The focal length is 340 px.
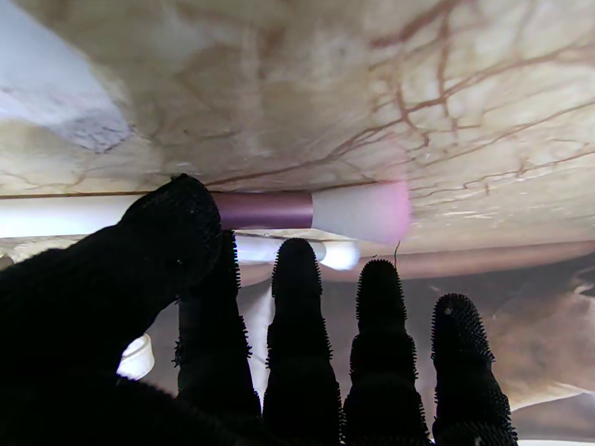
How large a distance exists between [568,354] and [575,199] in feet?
1.048

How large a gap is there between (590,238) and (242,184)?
0.417 m

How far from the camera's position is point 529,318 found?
380 millimetres

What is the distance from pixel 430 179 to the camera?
0.108 meters

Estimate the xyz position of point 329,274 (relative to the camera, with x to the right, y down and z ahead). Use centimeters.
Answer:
(4.5, 7.1, 46.8)

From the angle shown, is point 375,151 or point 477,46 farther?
point 375,151

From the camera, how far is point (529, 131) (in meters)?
0.073

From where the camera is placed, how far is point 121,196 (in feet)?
0.367

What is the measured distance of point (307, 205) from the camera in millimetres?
116

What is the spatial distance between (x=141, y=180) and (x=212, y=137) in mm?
36

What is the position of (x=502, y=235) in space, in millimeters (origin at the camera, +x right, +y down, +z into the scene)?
(177, 11, 282)

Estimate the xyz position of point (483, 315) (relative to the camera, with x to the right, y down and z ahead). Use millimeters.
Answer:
(225, 112, 395)

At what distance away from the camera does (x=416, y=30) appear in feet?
0.139

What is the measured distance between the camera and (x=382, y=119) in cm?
6.6

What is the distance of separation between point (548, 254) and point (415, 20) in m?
0.461

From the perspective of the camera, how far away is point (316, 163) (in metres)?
0.089

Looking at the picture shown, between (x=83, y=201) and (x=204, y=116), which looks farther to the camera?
(x=83, y=201)

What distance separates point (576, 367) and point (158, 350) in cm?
53.8

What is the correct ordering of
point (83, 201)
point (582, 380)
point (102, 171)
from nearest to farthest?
1. point (102, 171)
2. point (83, 201)
3. point (582, 380)

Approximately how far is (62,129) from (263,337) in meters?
0.438

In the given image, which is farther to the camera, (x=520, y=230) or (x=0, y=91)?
(x=520, y=230)

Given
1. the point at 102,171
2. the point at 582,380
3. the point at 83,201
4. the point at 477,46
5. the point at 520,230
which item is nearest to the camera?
the point at 477,46

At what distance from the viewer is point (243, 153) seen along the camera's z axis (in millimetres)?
79
